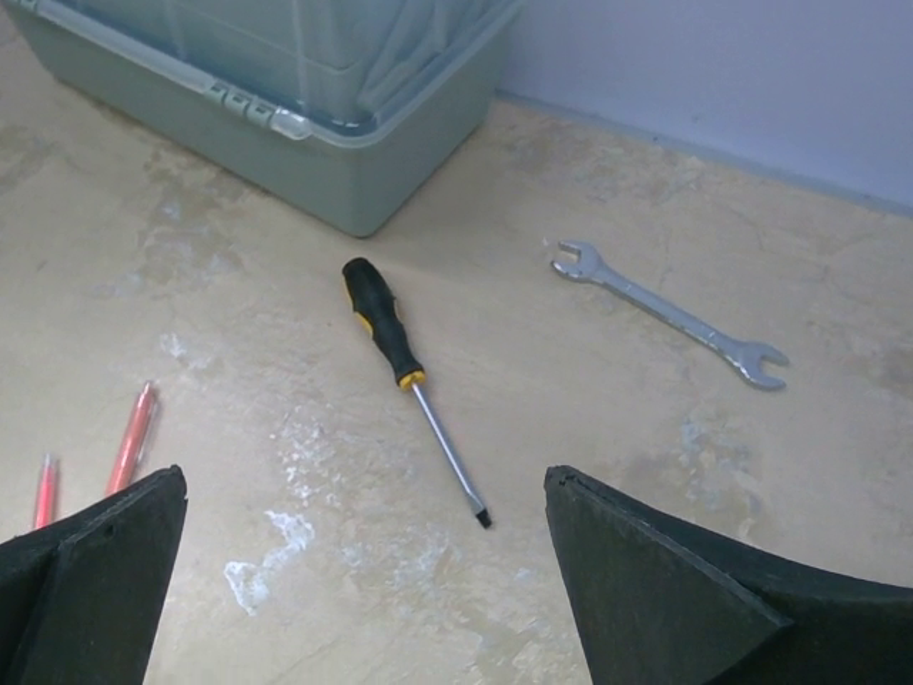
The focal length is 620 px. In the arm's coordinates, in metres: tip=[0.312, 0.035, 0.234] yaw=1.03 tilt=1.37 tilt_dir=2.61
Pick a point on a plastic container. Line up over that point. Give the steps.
Plastic container: pixel (325, 100)
Where the gripper would land: (387, 614)
Offset right in the image ≈ -0.030 m
Offset up in the image ≈ 0.266 m
Image right, in the arm's axes = (cos(yaw), sin(yaw)) = (cos(1.03), sin(1.03)) = (0.515, 0.857)
Image up, in the arm's axes = (-sin(yaw), cos(yaw)) = (-0.857, 0.515)
Move = offset right × image right + offset up × image up = -0.030 × (0.515, 0.857) + 0.266 × (-0.857, 0.515) = (-0.243, 0.111) m
New position = tip + move = (0.312, 0.035) + (-0.243, 0.111) = (0.069, 0.146) m
Length of the move = √((-0.243)² + 0.111²) = 0.267 m
Lined up already (within 0.02 m)? 0.267 ≥ 0.02, so no
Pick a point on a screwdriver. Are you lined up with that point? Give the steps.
Screwdriver: pixel (373, 298)
Where the gripper would land: (387, 614)
Offset right in the image ≈ -0.007 m
Offset up in the image ≈ 0.193 m
Image right, in the arm's axes = (cos(yaw), sin(yaw)) = (cos(1.03), sin(1.03)) = (0.515, 0.857)
Image up, in the arm's axes = (-sin(yaw), cos(yaw)) = (-0.857, 0.515)
Move = offset right × image right + offset up × image up = -0.007 × (0.515, 0.857) + 0.193 × (-0.857, 0.515) = (-0.169, 0.093) m
New position = tip + move = (0.312, 0.035) + (-0.169, 0.093) = (0.143, 0.128) m
Length of the move = √((-0.169)² + 0.093²) = 0.193 m
Lined up (within 0.02 m)? 0.193 ≥ 0.02, so no
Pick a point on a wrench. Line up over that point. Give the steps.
Wrench: pixel (587, 270)
Where the gripper would land: (387, 614)
Offset right in the image ≈ 0.148 m
Offset up in the image ≈ 0.231 m
Image right, in the arm's axes = (cos(yaw), sin(yaw)) = (cos(1.03), sin(1.03)) = (0.515, 0.857)
Image up, in the arm's axes = (-sin(yaw), cos(yaw)) = (-0.857, 0.515)
Move = offset right × image right + offset up × image up = 0.148 × (0.515, 0.857) + 0.231 × (-0.857, 0.515) = (-0.122, 0.246) m
New position = tip + move = (0.312, 0.035) + (-0.122, 0.246) = (0.190, 0.281) m
Length of the move = √((-0.122)² + 0.246²) = 0.275 m
Lined up already (within 0.02 m)? 0.275 ≥ 0.02, so no
